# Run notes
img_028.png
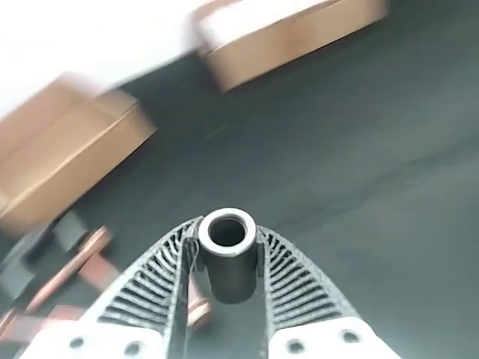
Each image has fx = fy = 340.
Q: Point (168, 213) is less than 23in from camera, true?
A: Yes.
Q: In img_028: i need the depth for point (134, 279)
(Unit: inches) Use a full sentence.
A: Judging by eye, point (134, 279) is 3.8in from the camera.
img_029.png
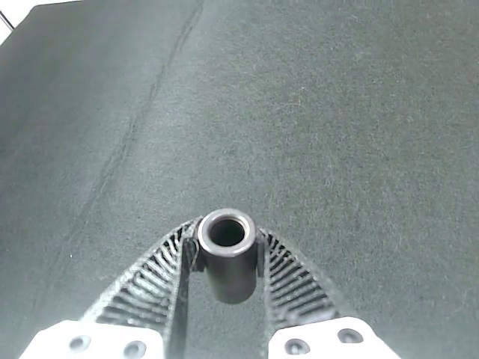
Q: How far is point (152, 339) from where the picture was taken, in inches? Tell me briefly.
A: Along the camera's viewing axis, point (152, 339) is 2.9in out.
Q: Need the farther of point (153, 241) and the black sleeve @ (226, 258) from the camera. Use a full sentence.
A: From the camera's viewpoint, the farther of point (153, 241) and the black sleeve @ (226, 258) is point (153, 241).
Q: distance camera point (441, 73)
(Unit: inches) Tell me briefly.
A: The image puts point (441, 73) at a depth of 9.4in.
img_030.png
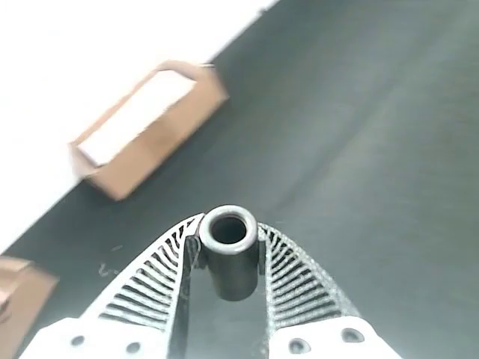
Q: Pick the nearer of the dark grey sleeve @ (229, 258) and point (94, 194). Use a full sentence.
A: Between the dark grey sleeve @ (229, 258) and point (94, 194), the one closer to the camera is the dark grey sleeve @ (229, 258).
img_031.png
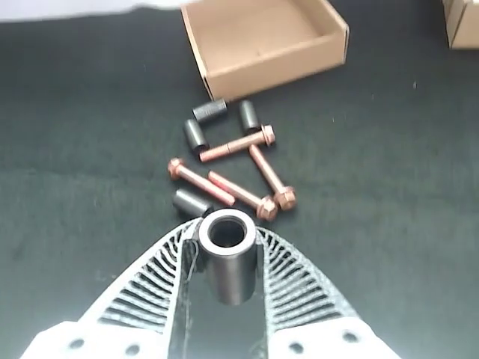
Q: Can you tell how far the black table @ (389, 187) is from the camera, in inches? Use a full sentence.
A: Along the camera's viewing axis, the black table @ (389, 187) is 11.2in out.
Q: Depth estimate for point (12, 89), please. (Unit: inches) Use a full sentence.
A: Relative to the camera, point (12, 89) sits at a depth of 19.0in.
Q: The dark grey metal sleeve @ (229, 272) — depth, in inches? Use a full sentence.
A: From the lens, the dark grey metal sleeve @ (229, 272) is about 4.7in away.
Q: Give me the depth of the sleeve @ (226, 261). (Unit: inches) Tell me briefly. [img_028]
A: The sleeve @ (226, 261) sits 4.5in from the camera.
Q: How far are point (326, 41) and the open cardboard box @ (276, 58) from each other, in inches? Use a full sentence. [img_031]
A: The vector from point (326, 41) to the open cardboard box @ (276, 58) has a length of 2.0in.
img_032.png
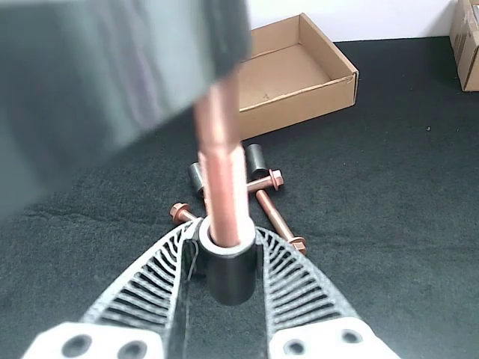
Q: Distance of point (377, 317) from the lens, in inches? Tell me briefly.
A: From the lens, point (377, 317) is about 9.2in away.
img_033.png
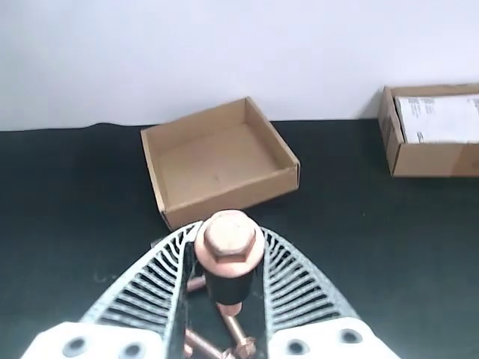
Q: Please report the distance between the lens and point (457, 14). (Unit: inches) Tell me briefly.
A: The estimated depth of point (457, 14) from the camera is 14.1in.
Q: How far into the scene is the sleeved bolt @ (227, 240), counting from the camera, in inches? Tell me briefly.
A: The camera is separated from the sleeved bolt @ (227, 240) by 4.2in.
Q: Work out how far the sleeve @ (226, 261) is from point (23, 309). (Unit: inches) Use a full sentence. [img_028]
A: The vector from the sleeve @ (226, 261) to point (23, 309) has a length of 10.9in.
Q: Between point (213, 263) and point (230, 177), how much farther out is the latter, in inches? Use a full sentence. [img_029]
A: The camera's distance to point (230, 177) is greater than its distance to point (213, 263) by 5.4in.
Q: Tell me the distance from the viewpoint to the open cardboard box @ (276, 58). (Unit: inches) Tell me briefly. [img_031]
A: The open cardboard box @ (276, 58) is at a depth of 13.5in.
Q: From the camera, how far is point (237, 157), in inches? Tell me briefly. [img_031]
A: Measured from the camera, point (237, 157) is 13.5in away.
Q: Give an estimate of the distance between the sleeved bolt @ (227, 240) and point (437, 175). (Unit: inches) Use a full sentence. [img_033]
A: The distance separating the sleeved bolt @ (227, 240) and point (437, 175) is roughly 13.8in.
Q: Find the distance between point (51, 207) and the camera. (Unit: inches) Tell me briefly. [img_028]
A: Point (51, 207) has a depth from the camera of 12.9in.
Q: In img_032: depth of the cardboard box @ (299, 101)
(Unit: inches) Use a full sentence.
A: The distance from the camera to the cardboard box @ (299, 101) is 13.6in.
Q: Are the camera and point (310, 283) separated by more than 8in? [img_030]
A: No.
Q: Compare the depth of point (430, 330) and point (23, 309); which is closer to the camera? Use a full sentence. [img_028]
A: Between point (430, 330) and point (23, 309), the one closer to the camera is point (430, 330).
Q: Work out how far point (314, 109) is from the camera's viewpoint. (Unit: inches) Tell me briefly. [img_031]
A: The depth of point (314, 109) is 13.9in.
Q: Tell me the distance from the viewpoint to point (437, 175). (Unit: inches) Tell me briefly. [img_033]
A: The range from the camera to point (437, 175) is 14.7in.
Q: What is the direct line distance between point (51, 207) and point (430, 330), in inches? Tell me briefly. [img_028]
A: Point (51, 207) and point (430, 330) are 12.7in apart.
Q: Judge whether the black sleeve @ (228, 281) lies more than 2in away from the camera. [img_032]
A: Yes.
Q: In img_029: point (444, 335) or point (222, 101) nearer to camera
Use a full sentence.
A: Of point (444, 335) and point (222, 101), nearest the camera position is point (444, 335).
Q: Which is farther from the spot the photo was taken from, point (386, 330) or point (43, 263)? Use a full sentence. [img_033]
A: In terms of distance to the camera, between point (386, 330) and point (43, 263) the larger belongs to point (43, 263).
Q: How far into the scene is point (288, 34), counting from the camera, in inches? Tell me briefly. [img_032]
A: The depth of point (288, 34) is 17.5in.
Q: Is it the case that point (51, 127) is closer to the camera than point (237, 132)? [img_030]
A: No.
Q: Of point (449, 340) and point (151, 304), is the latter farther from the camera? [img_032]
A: No.
